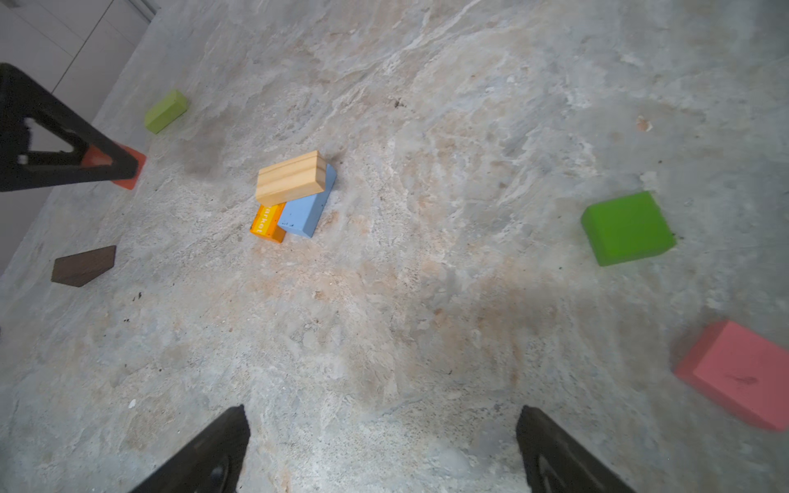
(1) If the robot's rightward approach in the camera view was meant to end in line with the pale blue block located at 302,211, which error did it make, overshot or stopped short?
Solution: Overshot
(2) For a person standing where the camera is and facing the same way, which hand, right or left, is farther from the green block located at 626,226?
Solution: Left
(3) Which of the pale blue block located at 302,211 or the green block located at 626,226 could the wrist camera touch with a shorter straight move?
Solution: The green block
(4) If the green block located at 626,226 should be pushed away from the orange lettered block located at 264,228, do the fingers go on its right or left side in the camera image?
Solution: Left
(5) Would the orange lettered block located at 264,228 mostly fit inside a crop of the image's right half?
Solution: No
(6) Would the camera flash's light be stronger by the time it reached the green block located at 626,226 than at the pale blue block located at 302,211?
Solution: Yes
